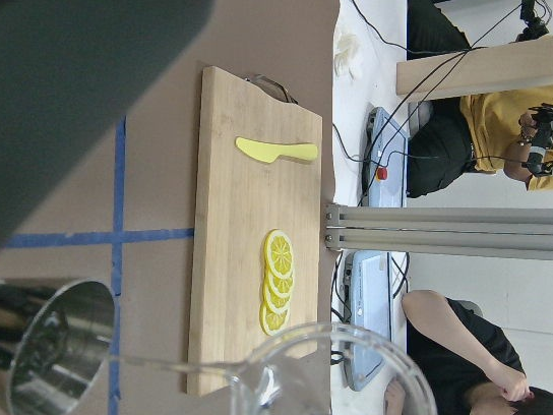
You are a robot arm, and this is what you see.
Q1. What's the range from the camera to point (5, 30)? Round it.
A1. 0.08 m.

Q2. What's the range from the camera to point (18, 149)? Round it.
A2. 0.10 m.

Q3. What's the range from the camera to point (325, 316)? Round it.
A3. 0.71 m.

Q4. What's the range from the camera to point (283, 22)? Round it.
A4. 0.62 m.

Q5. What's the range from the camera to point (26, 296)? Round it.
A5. 0.14 m.

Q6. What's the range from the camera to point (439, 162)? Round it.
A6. 1.47 m.

